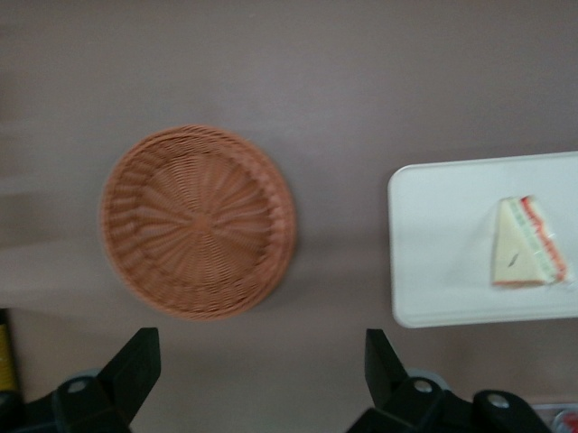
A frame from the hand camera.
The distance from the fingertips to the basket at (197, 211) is 16.6 inches.
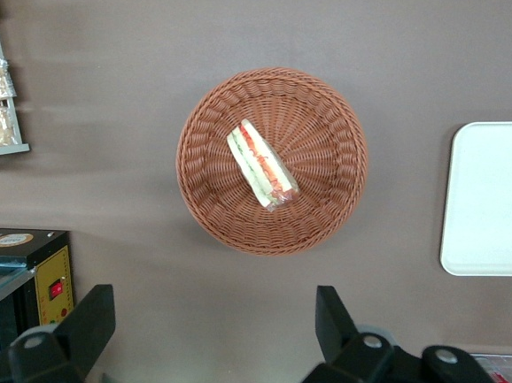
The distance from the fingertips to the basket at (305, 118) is 17.0 inches.
